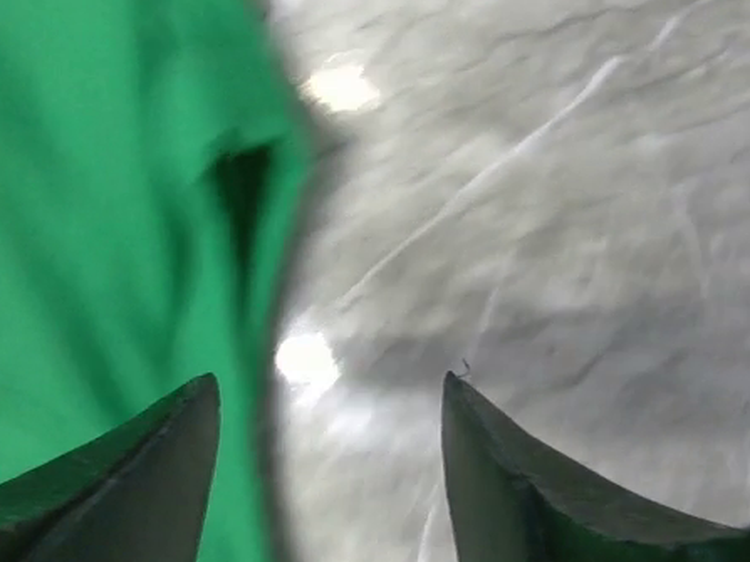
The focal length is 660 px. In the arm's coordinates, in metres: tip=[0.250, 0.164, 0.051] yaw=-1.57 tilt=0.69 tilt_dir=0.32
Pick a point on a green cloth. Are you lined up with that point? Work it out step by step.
Green cloth: at (32, 86)
Spot straight below the gripper: (369, 346)
Error right in the image ≈ -0.093 m
Error up in the image ≈ 0.073 m
Image right, in the arm's axes = (cos(yaw), sin(yaw)) = (cos(-1.57), sin(-1.57)) = (0.001, -1.000)
Image up, in the arm's axes = (-sin(yaw), cos(yaw)) = (1.000, 0.001)
Move = error right × image right + error up × image up = -0.093 × (0.001, -1.000) + 0.073 × (1.000, 0.001) = (0.073, 0.093) m
Target = tip + move = (0.250, 0.164) + (0.073, 0.093) = (0.323, 0.257) m
Distance to move = √(0.073² + 0.093²) = 0.118 m
Lined up (within 0.02 m)? 0.118 ≥ 0.02, so no
